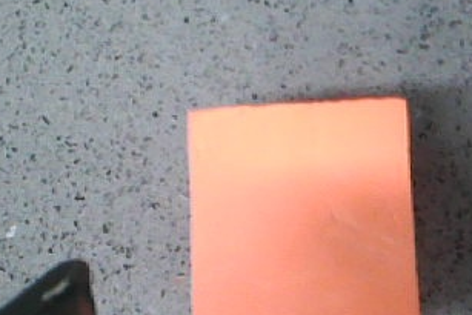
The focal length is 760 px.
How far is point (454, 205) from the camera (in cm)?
25.8
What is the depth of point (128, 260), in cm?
25.5
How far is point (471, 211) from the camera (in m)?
0.258
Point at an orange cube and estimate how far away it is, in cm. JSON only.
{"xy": [302, 191], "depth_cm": 20.0}
